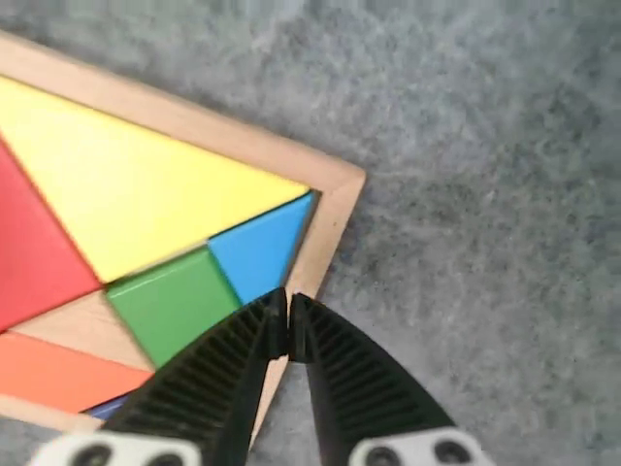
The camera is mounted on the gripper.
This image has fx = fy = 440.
Q1. How much distance separates the camera from the blue triangle @ (260, 248)?
A1. Roughly 13.6 cm.

Q2. Is the yellow triangle @ (147, 194) less than 19 cm from the camera? Write 1 for yes and 0 for no.
A2. 1

Q3. Locate a green square and estimate the distance from the camera (cm).
A3. (176, 302), 13.9 cm

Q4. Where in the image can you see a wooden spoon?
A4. The camera can't see the wooden spoon from here.

Q5. Do you see a red triangle anywhere? Write 1 for yes and 0 for no.
A5. 1

Q6. Along the viewing direction, how far away is pixel (447, 234)?
A6. About 14.2 cm from the camera.

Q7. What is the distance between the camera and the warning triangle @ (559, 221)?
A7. There isn't a warning triangle in this view.

